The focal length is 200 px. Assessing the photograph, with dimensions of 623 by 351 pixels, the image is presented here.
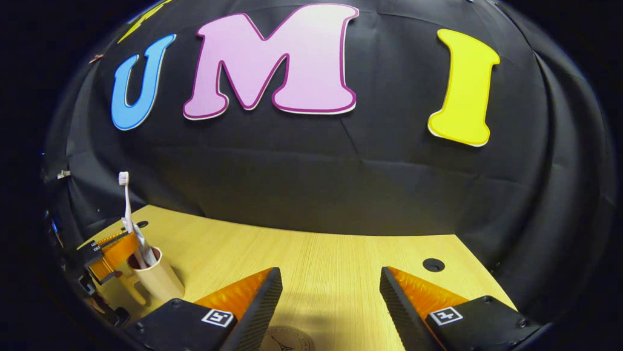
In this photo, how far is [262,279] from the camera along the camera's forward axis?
0.119 metres

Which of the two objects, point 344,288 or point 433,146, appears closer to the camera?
point 344,288

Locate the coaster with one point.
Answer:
(286,347)

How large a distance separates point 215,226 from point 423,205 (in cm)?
56.7

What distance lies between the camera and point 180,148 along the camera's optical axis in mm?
412

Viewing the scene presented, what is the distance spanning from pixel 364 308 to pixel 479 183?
16.59 inches

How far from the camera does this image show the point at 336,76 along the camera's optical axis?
0.308 m

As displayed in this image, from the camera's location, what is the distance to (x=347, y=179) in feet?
1.326

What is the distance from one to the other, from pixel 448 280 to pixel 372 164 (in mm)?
330

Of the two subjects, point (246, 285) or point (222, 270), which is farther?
point (222, 270)

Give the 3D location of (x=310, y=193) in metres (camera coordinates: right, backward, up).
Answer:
(-0.002, -0.435, -0.046)

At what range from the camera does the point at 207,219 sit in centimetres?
53.5

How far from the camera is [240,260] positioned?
1.230 feet

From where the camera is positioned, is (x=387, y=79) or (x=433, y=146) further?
(x=433, y=146)

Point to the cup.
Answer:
(158,277)

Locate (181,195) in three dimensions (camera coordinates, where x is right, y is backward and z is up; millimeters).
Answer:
(-401, -501, -61)

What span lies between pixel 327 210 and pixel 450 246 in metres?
0.355

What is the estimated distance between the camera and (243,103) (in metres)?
0.345

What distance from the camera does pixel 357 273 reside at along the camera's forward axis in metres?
0.340
